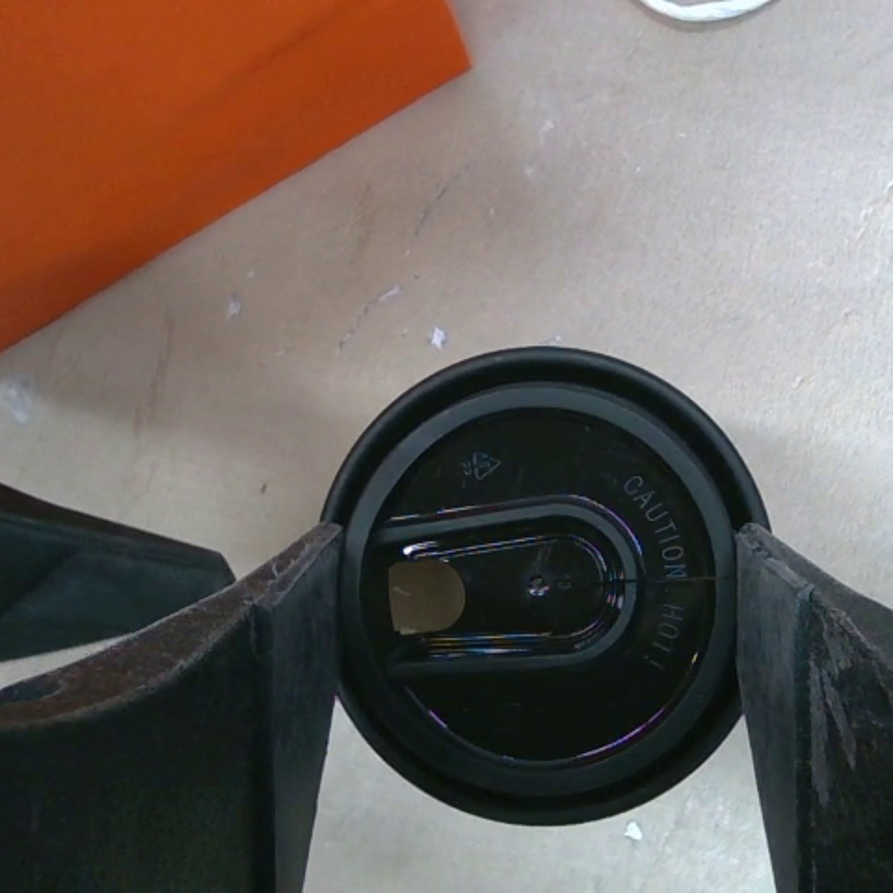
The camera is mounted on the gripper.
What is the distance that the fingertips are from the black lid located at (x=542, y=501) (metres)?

0.011

